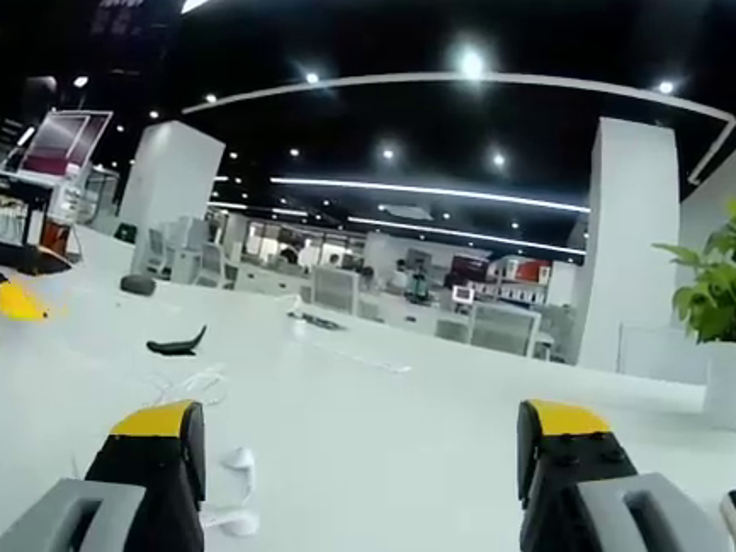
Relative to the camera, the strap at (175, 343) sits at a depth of 0.35 m.
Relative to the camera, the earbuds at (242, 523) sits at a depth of 0.14 m.
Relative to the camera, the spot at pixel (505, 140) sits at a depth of 3.56 m.
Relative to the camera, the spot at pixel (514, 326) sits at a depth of 1.97 m.
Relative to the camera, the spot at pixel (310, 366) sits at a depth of 0.48 m.
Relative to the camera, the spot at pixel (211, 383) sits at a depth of 0.31 m.
